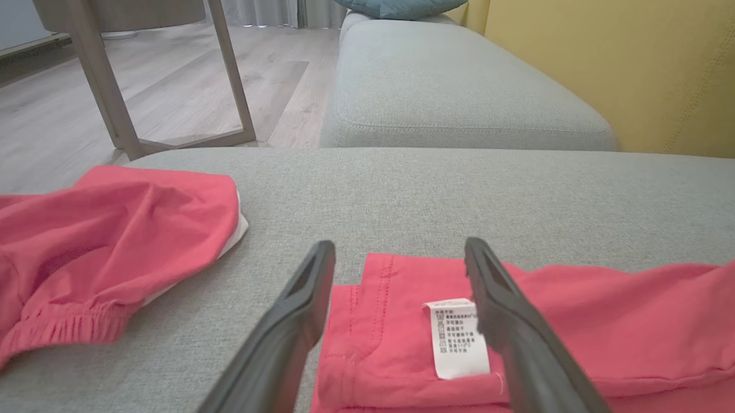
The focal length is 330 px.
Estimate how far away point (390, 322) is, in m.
0.187
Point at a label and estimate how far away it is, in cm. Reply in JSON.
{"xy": [459, 337], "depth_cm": 16.1}
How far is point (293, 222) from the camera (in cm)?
27.1
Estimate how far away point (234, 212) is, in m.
0.240
